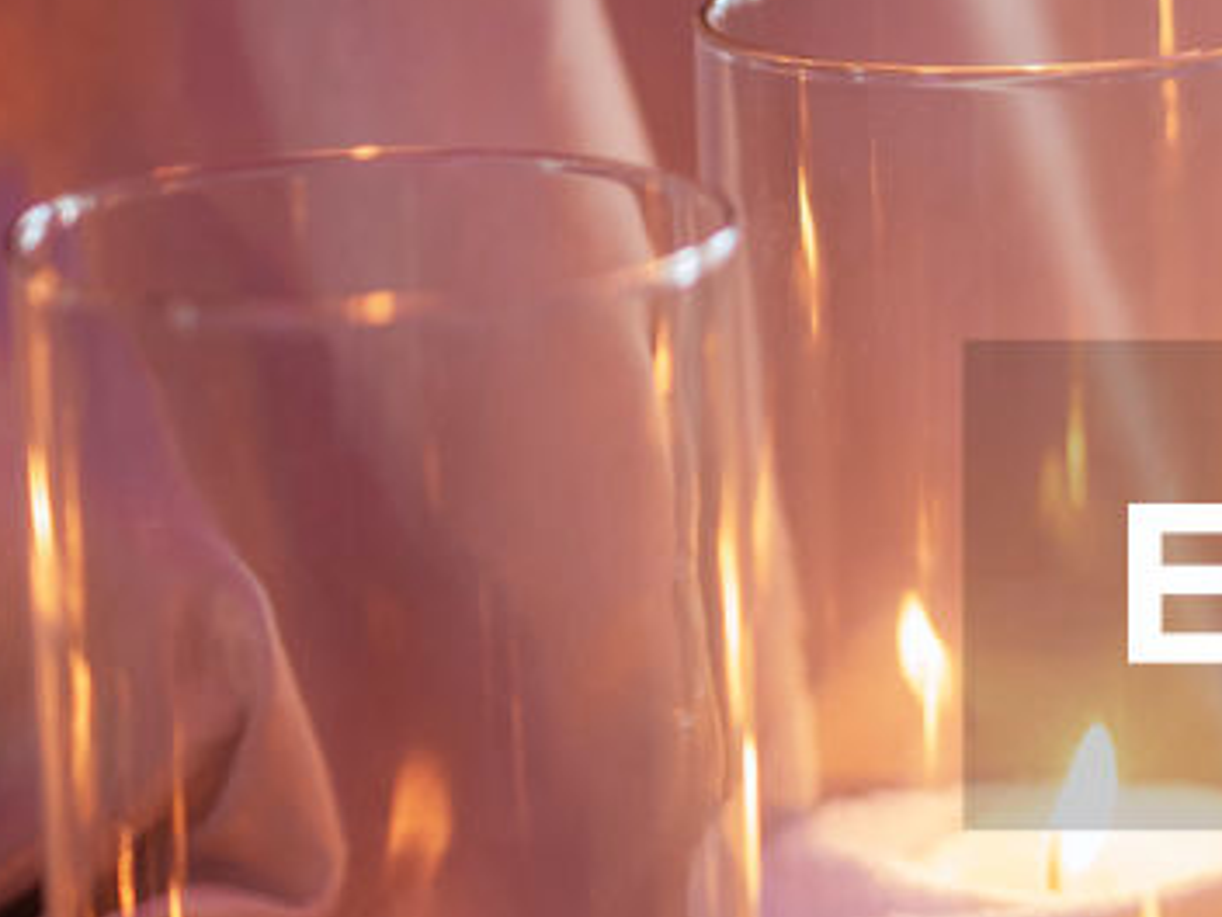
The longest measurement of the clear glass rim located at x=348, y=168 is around 9.9 cm.
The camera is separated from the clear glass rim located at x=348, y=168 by 100.1 cm.
